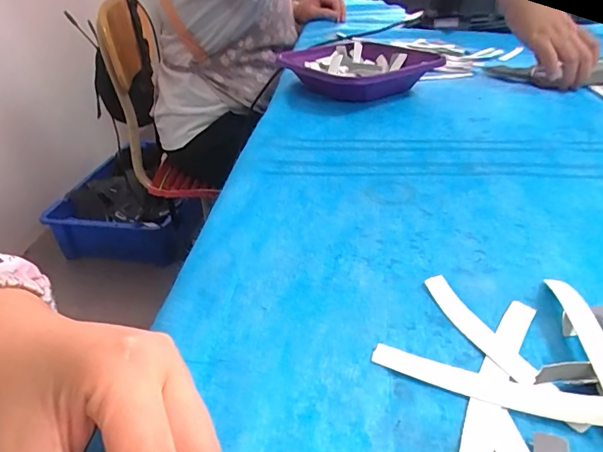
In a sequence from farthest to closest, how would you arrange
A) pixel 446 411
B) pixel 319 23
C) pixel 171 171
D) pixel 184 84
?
1. pixel 171 171
2. pixel 184 84
3. pixel 319 23
4. pixel 446 411

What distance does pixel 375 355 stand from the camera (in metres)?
0.227

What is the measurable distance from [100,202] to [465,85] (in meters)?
1.099

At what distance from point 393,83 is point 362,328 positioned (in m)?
0.286

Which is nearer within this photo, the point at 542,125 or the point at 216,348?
the point at 216,348

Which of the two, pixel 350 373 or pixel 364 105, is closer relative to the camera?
pixel 350 373

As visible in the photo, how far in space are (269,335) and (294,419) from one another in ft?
0.161

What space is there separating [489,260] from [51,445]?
0.241 metres

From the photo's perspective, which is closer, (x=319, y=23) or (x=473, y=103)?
(x=473, y=103)

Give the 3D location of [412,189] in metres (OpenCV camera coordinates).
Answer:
(0.087, -0.029, 0.347)

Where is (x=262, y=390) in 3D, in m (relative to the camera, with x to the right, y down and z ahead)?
(-0.019, 0.078, 0.213)

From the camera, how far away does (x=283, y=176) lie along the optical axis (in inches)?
14.97

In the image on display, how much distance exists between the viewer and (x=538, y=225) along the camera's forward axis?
30.3 centimetres

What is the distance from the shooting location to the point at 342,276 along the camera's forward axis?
0.276 m

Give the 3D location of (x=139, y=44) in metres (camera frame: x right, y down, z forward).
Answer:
(-0.311, -0.349, 0.867)

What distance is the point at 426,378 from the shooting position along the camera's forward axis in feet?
0.704

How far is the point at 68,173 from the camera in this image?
1.299m

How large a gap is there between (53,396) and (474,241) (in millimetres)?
246

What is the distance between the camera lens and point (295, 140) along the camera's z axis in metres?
0.426

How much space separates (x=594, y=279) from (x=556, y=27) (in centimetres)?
30.8

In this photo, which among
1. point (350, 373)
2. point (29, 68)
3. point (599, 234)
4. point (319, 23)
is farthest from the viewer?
point (29, 68)

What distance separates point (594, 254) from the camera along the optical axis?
0.270 m

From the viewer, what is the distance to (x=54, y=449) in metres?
0.154
